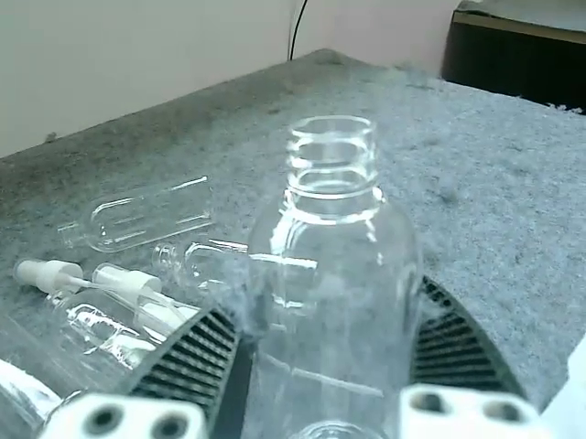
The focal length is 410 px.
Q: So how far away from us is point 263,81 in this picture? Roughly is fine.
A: about 0.61 m
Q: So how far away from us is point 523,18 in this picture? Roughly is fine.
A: about 0.97 m
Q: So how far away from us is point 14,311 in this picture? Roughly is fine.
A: about 0.27 m
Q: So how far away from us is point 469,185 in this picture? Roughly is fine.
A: about 0.39 m
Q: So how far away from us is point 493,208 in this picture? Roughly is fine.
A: about 0.36 m
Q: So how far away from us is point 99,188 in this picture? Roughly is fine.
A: about 0.38 m
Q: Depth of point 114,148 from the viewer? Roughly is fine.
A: about 0.44 m
